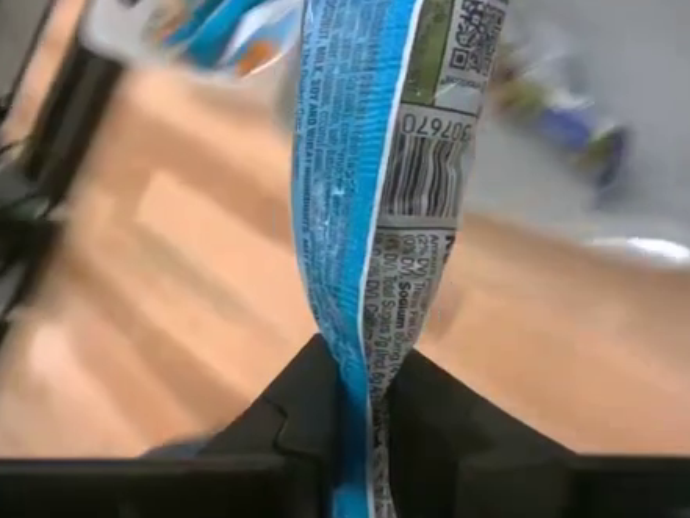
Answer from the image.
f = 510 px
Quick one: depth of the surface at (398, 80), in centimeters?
6.8 centimeters or so.

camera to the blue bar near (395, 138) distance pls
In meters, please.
0.070 meters from the camera.

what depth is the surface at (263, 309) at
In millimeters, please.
I'd say 323 millimeters.

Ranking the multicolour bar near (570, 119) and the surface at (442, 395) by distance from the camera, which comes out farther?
the multicolour bar near (570, 119)

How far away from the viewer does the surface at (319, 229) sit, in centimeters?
Estimated at 7.7 centimeters.

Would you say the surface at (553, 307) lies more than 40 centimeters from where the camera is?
no

